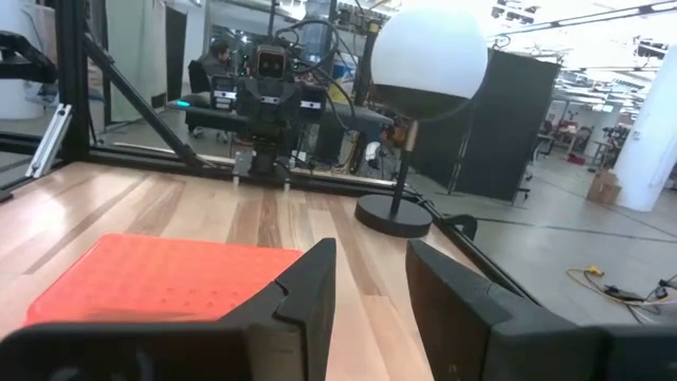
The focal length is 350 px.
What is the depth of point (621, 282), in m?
2.699
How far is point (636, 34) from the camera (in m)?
4.370
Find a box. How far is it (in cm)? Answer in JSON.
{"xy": [605, 189], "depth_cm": 460.2}
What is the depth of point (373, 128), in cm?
126.5
